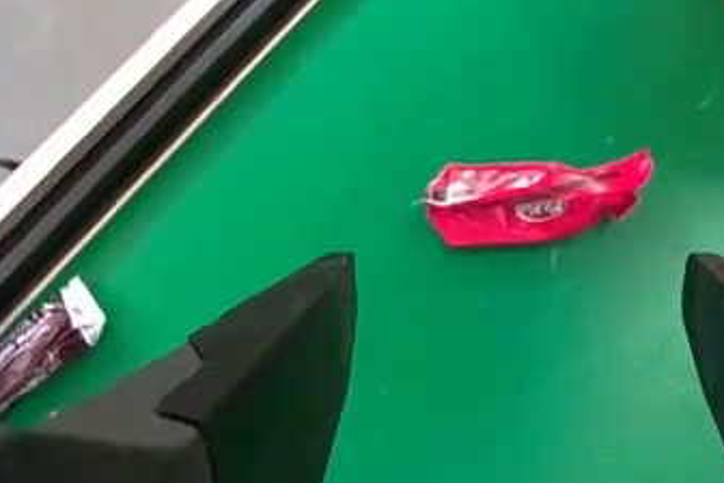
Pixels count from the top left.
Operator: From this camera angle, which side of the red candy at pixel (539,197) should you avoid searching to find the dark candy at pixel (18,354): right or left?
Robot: right
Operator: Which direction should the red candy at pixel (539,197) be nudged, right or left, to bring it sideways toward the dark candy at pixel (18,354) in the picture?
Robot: left
